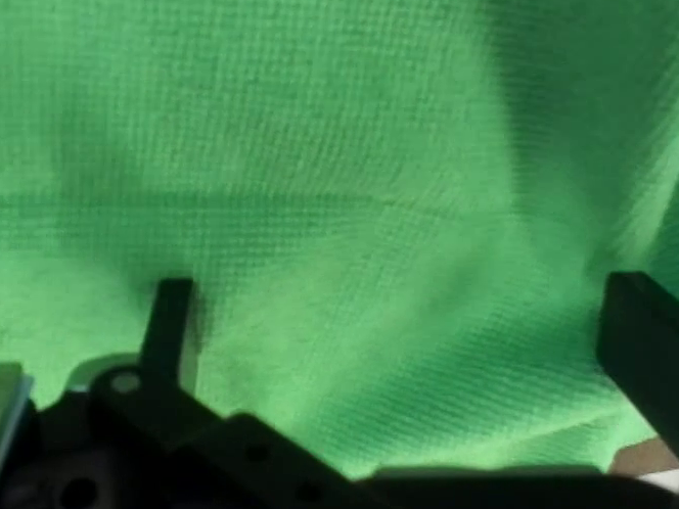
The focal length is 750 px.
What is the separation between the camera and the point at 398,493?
0.094 meters

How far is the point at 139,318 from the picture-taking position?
168mm

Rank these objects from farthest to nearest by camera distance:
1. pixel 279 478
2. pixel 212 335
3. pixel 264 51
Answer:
pixel 212 335, pixel 264 51, pixel 279 478

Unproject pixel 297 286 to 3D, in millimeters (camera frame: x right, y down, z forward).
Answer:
(-10, 7, 172)

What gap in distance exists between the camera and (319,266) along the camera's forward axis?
0.170 meters

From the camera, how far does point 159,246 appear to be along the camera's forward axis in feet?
0.510

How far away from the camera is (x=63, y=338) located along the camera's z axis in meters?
0.169

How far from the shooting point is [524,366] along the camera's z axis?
183mm

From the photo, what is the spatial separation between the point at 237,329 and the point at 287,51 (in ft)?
0.224

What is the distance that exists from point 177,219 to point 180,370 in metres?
0.039

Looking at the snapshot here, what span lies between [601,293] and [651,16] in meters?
0.063

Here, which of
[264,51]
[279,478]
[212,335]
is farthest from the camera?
[212,335]

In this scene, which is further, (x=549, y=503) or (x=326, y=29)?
(x=326, y=29)

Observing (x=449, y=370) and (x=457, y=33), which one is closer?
(x=457, y=33)

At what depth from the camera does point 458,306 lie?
0.603 feet

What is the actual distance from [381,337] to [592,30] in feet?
0.285

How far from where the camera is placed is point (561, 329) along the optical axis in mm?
178

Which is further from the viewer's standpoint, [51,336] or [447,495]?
[51,336]

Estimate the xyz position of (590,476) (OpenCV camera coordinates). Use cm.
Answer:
(3.2, 2.8, 10.0)

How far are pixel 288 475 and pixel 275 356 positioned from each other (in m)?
0.097

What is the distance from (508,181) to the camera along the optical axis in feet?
0.539

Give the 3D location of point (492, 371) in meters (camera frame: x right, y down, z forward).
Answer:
(0.037, 0.028, 0.186)

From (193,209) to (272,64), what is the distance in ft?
0.113
